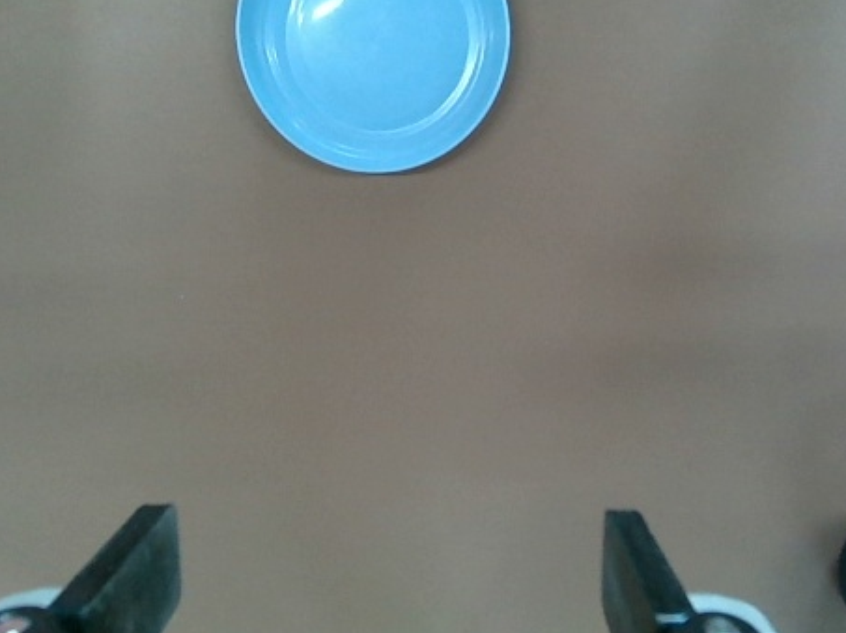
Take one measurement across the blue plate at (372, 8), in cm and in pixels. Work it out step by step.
Real span ≈ 19.9 cm
Opposite edges: (238, 30), (508, 30)
Span in the image = 508 - 238 = 270 px
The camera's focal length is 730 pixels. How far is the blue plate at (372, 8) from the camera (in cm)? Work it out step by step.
Depth = focal length · real span / span in the image = 730 · 19.9 / 270 = 53.8 cm
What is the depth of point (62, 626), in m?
0.111
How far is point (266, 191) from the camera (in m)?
0.576
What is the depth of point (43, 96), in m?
0.559
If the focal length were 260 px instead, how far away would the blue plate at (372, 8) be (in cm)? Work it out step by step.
Depth = focal length · real span / span in the image = 260 · 19.9 / 270 = 19.2 cm
